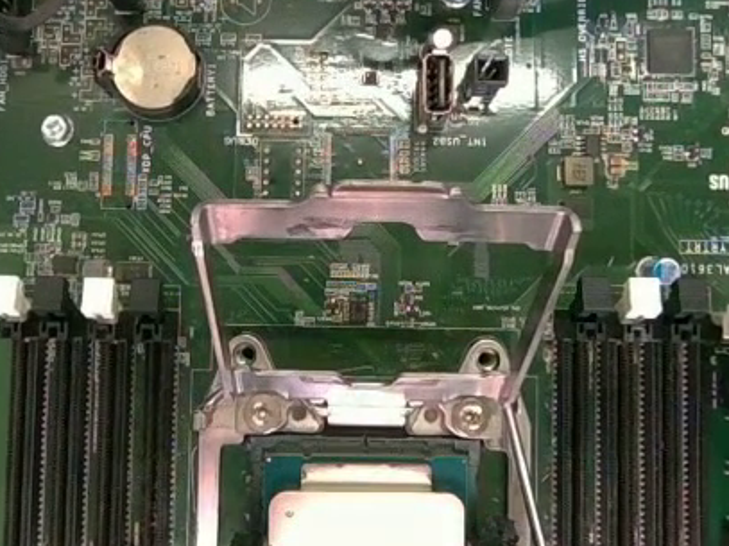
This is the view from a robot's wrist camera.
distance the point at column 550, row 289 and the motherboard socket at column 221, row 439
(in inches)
3.3 in

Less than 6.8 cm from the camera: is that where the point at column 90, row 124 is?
nope

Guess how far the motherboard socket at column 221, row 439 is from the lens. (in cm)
16.1 cm

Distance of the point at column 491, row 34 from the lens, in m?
0.172 m

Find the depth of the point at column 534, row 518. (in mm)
163 mm

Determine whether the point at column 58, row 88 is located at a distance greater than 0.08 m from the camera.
yep

